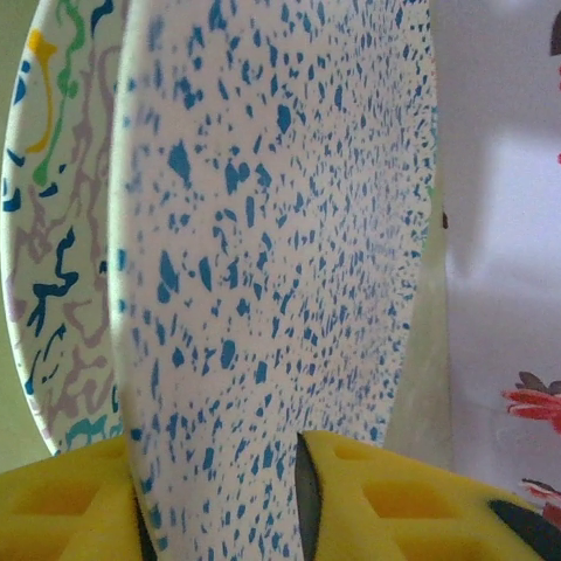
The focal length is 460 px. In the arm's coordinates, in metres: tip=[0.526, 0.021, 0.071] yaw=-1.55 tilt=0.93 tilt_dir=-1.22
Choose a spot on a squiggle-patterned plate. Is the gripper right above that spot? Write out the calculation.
Squiggle-patterned plate: at (46, 234)
Where the gripper would land: (225, 421)
Gap right in the picture: about -0.018 m
Gap up in the picture: about 0.038 m
Picture right, in the arm's axes = (cos(yaw), sin(yaw)) = (cos(-1.55), sin(-1.55)) = (0.021, -1.000)
Picture up, in the arm's axes = (-sin(yaw), cos(yaw)) = (1.000, 0.021)
Move = gap right * picture right + gap up * picture up = -0.018 * (0.021, -1.000) + 0.038 * (1.000, 0.021) = (0.038, 0.019) m
Goal = tip + move = (0.526, 0.021) + (0.038, 0.019) = (0.564, 0.040) m
Length of the move = sqrt(0.038^2 + 0.019^2) = 0.042 m
Lined up (within 0.02 m)? 0.042 >= 0.02, so no
